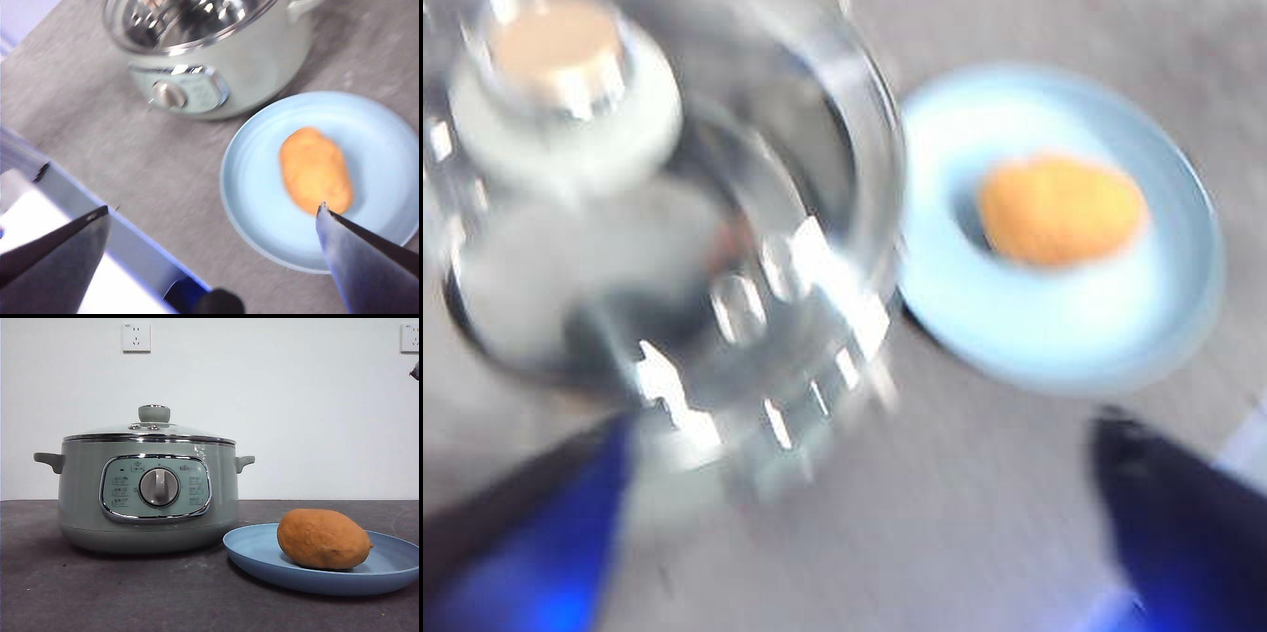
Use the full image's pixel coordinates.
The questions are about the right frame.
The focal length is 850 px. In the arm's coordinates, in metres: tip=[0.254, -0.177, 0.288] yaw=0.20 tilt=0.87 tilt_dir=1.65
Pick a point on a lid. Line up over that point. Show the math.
Lid: at (571, 191)
Going straight down, the gripper lands at: (776, 630)
Gap right in the picture ≈ -0.080 m
Gap up in the picture ≈ 0.118 m
Picture right, in the arm's axes = (cos(yaw), sin(yaw)) = (cos(0.20), sin(0.20)) = (0.980, 0.199)
Picture up, in the arm's axes = (-sin(yaw), cos(yaw)) = (-0.199, 0.980)
Move = gap right × picture right + gap up × picture up = -0.080 × (0.980, 0.199) + 0.118 × (-0.199, 0.980) = (-0.102, 0.100) m
Target = tip + move = (0.254, -0.177) + (-0.102, 0.100) = (0.152, -0.077) m
Length of the move = √((-0.102)² + 0.100²) = 0.143 m
Lined up to begin with (within 0.02 m)? 0.143 ≥ 0.02, so no
